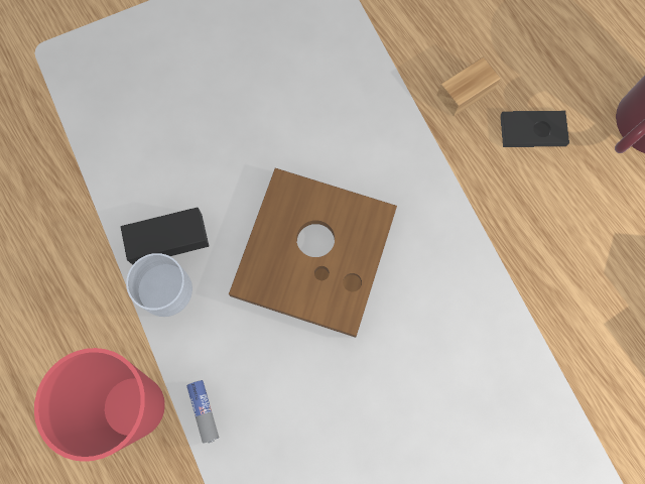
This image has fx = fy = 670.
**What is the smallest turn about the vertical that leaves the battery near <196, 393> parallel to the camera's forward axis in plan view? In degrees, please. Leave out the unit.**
20

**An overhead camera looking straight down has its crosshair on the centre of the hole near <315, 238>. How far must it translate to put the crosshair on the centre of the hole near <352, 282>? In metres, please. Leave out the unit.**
0.051

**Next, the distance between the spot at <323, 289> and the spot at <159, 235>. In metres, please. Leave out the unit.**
0.151

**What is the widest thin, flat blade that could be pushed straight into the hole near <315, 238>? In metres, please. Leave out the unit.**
0.034

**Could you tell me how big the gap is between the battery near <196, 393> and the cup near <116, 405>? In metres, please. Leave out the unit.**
0.021

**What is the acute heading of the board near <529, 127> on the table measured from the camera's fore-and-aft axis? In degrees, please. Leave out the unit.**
88

